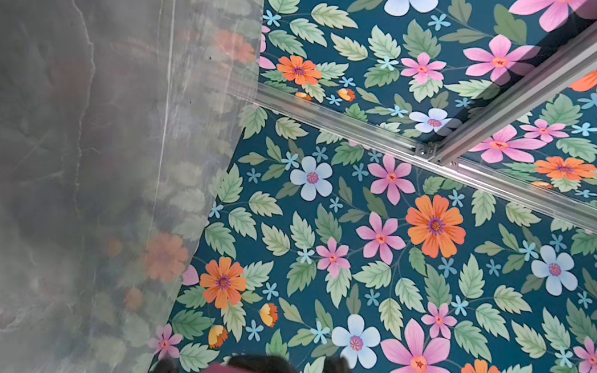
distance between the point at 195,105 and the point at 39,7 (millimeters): 233
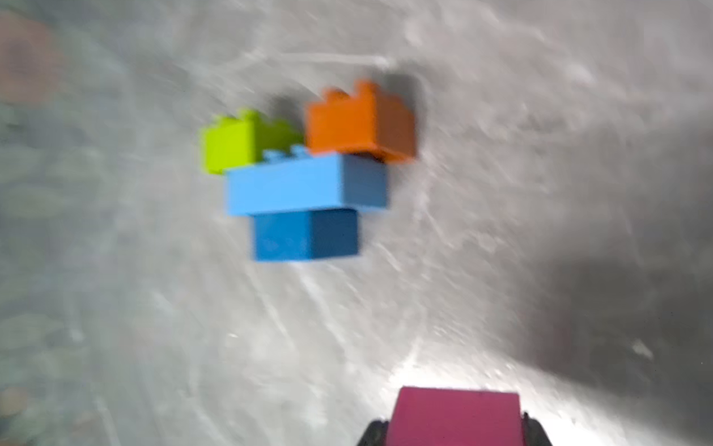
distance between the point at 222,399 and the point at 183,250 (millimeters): 85
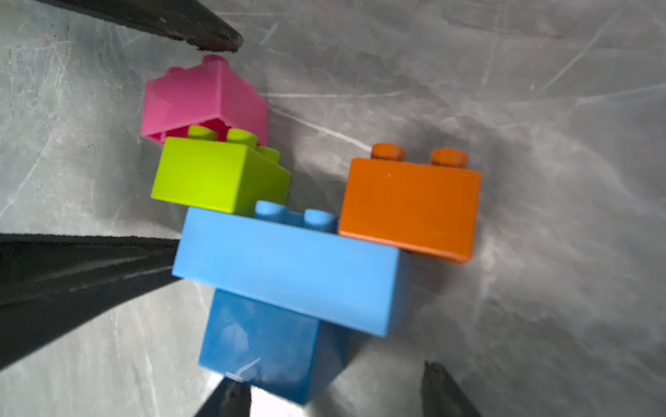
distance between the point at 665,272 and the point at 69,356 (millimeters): 209
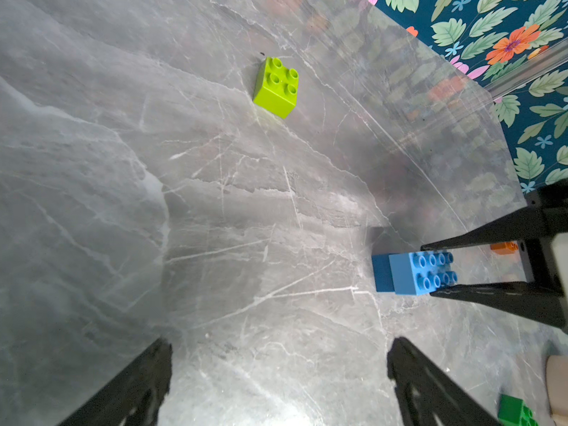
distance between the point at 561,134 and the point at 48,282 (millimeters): 877
